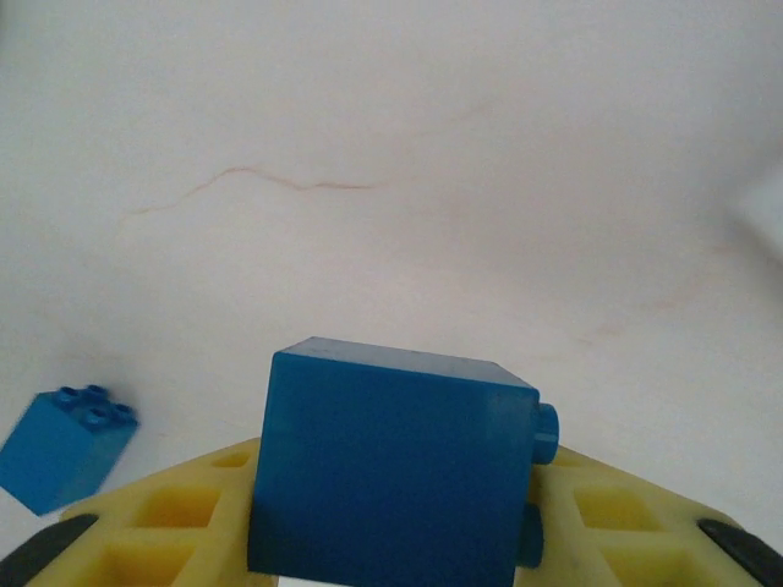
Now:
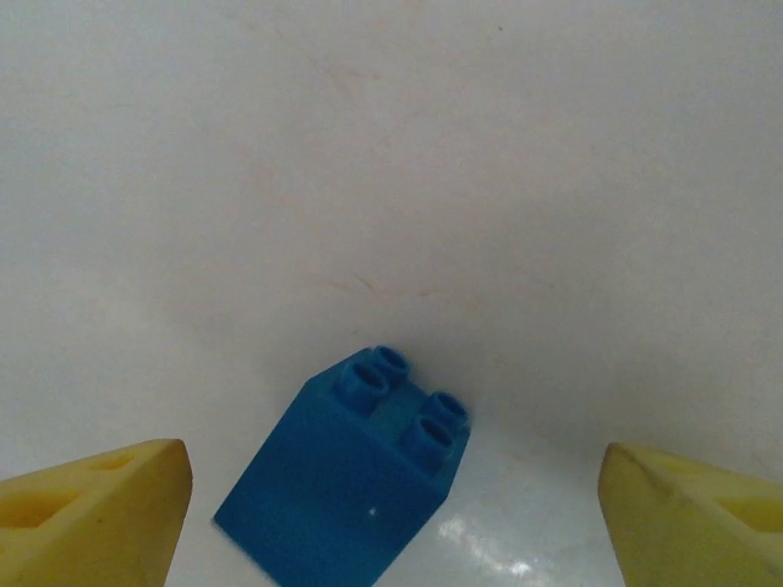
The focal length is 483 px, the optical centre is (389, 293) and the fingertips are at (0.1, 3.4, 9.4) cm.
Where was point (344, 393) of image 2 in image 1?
[54, 400]
